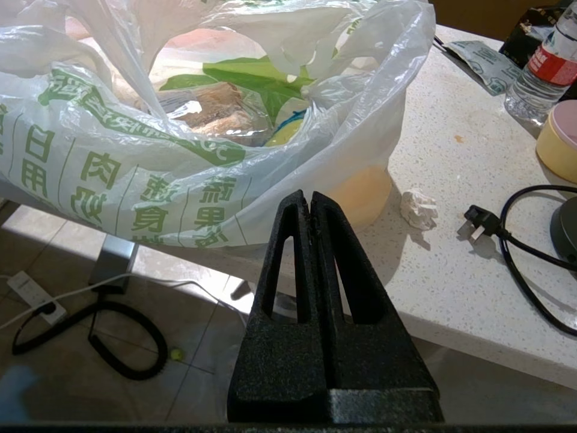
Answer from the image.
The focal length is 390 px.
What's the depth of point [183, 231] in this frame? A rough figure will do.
around 31 centimeters
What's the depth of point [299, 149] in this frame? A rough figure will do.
around 33 centimeters
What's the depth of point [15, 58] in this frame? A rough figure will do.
around 32 centimeters
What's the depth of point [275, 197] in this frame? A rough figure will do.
around 31 centimeters
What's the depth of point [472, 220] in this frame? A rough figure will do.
around 42 centimeters
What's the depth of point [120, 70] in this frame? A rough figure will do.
around 36 centimeters
